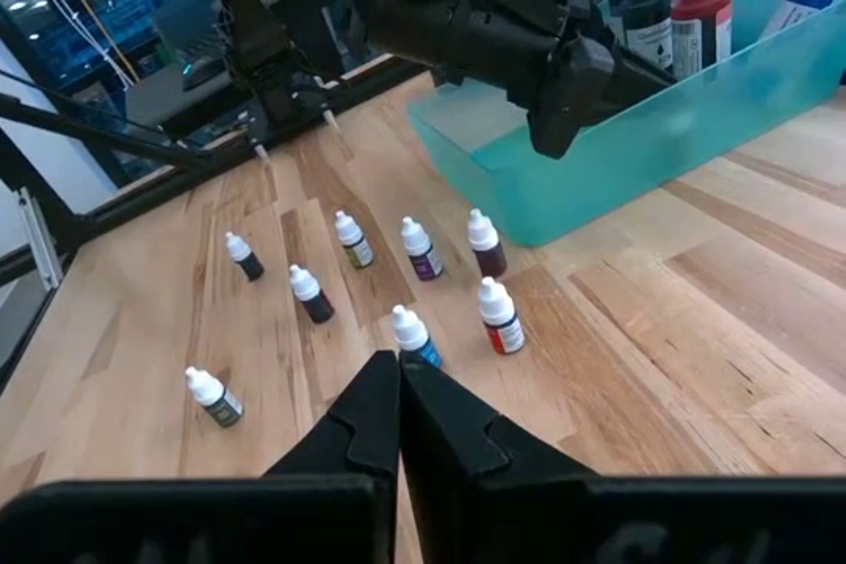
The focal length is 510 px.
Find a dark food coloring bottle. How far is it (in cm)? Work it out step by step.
Pixel: (426, 263)
Edge pixels: (404, 218), (434, 278)
Size in the image = √((434 − 404)² + (278 − 218)²) = 67 px
Real size ≈ 4.8 cm
Distance = focal length × real size / size in the image = 510 × 4.8 / 67 = 36.5 cm
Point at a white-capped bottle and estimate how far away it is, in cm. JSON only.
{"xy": [498, 314], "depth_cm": 27.1}
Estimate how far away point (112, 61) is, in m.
3.355
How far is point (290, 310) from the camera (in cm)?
40.5
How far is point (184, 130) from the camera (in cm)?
92.2
